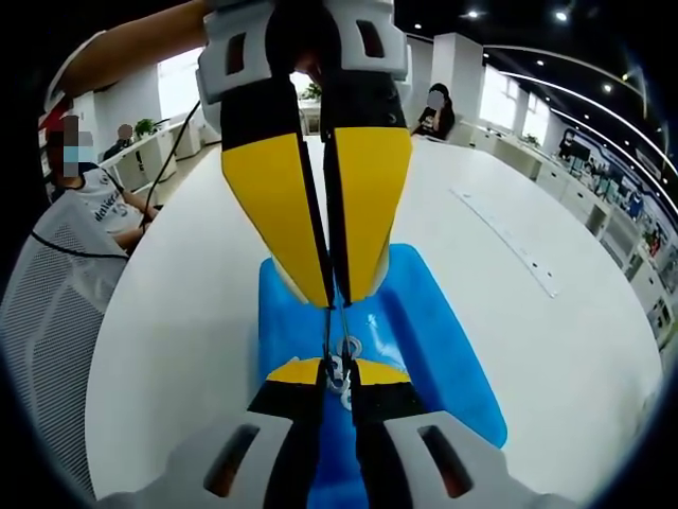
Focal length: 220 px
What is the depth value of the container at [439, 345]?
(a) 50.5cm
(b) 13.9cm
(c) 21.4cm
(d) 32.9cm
b
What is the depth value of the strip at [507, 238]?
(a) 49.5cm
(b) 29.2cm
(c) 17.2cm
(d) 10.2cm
b
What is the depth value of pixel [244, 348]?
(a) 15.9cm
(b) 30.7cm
a
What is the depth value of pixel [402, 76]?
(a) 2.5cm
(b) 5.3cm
b
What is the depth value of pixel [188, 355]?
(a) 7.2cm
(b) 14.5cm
b
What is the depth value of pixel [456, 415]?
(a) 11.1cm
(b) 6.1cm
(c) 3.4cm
a
